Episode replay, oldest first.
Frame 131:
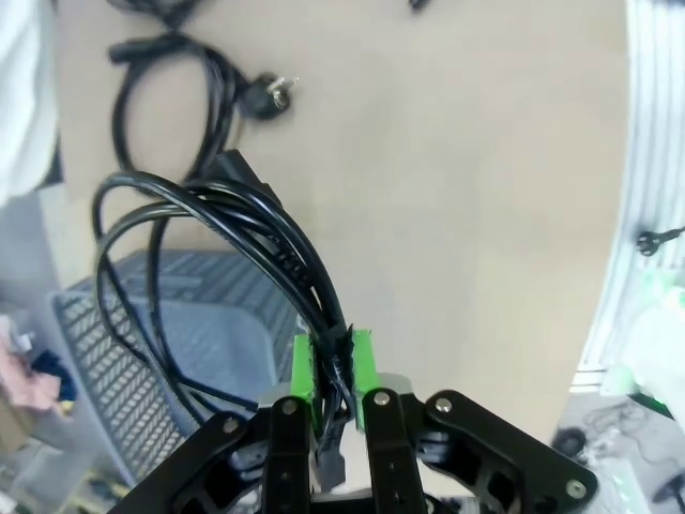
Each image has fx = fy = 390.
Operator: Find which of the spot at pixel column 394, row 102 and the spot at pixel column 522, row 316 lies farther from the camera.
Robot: the spot at pixel column 522, row 316
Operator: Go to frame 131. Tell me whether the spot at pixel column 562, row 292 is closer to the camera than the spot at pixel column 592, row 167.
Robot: no
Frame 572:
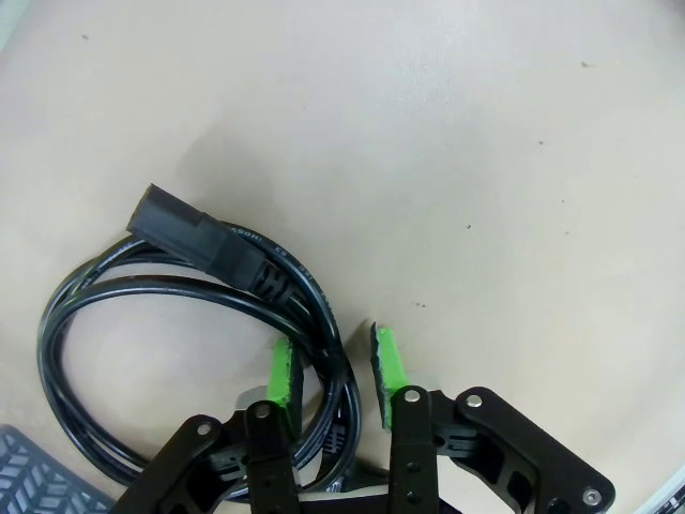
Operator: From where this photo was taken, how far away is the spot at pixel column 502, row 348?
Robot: 0.167 m
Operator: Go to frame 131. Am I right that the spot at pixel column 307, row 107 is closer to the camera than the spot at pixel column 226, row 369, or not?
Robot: yes
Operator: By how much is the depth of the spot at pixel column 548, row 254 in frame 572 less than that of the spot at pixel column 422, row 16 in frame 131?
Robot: 0.116 m
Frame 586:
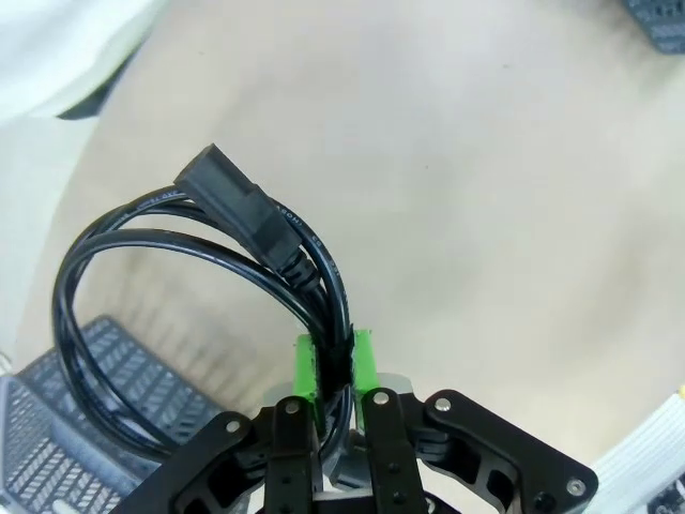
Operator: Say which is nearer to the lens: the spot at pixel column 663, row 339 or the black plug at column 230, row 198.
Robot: the black plug at column 230, row 198
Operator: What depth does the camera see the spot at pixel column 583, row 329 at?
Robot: 0.281 m
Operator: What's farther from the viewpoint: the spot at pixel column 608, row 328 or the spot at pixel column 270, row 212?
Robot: the spot at pixel column 608, row 328
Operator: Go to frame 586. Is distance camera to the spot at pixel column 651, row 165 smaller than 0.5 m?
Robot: yes
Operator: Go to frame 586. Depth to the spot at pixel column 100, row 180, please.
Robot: 0.264 m
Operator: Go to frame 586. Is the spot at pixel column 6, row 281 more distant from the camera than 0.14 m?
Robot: yes
